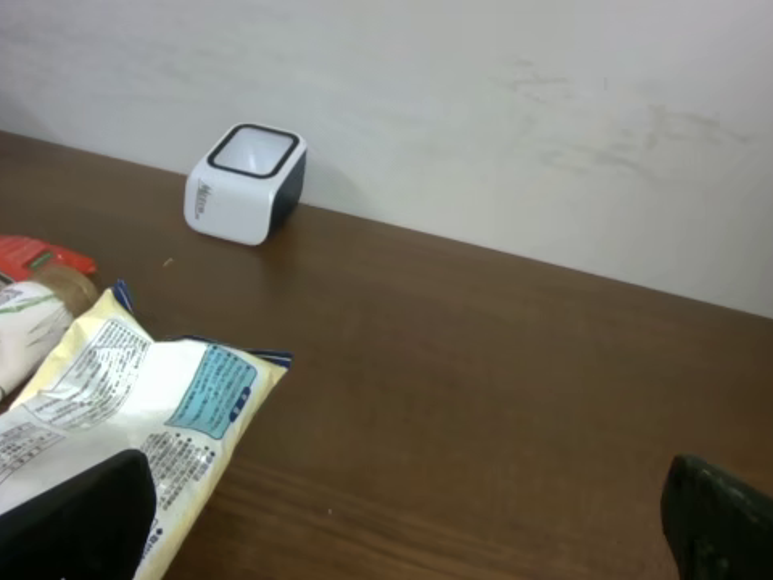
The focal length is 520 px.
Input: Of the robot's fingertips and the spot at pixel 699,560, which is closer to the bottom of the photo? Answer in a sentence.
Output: The spot at pixel 699,560 is closer to the bottom edge than the robot's fingertips.
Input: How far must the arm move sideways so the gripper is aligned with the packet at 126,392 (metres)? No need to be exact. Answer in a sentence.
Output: To line the gripper up with the packet at 126,392, it needs to move 0.16 m left.
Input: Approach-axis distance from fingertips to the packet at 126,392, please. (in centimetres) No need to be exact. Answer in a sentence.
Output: The approach depth from the fingertips to the packet at 126,392 is about 16 cm.
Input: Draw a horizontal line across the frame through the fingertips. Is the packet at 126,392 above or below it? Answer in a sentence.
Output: The packet at 126,392 appears above the fingertips in the frame.
